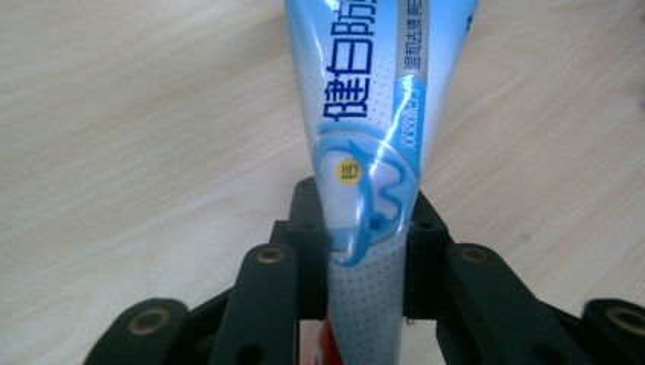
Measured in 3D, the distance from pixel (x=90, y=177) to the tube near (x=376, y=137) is 15.1 cm.
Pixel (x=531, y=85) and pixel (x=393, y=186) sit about 19.9 cm from each other.
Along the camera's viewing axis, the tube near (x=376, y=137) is 7.9 cm out.
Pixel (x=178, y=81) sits 18.1 cm from the camera.
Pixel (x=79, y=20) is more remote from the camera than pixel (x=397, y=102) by 10.4 cm.
